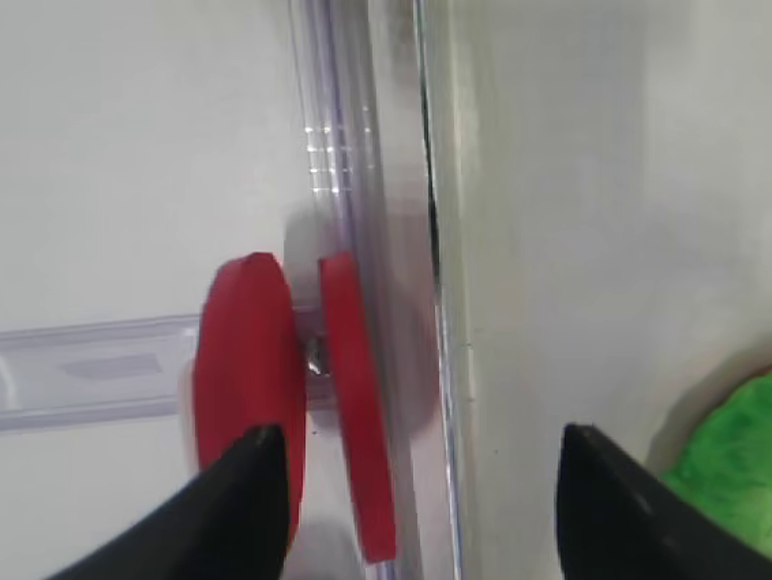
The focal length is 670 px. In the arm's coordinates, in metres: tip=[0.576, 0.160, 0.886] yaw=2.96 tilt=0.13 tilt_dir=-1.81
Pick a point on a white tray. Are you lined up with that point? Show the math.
White tray: pixel (554, 205)
Going straight down, the gripper lands at: (416, 308)
Gap right in the picture ≈ 0.044 m
Gap up in the picture ≈ 0.033 m
Picture right, in the arm's axes = (cos(yaw), sin(yaw)) = (cos(2.96), sin(2.96)) = (-0.984, 0.181)
Picture up, in the arm's axes = (-sin(yaw), cos(yaw)) = (-0.181, -0.984)
Move = gap right × picture right + gap up × picture up = 0.044 × (-0.984, 0.181) + 0.033 × (-0.181, -0.984) = (-0.049, -0.025) m
New position = tip + move = (0.576, 0.160) + (-0.049, -0.025) = (0.527, 0.135) m
Length of the move = √((-0.049)² + (-0.025)²) = 0.055 m
Lined up (within 0.02 m)? 0.055 ≥ 0.02, so no
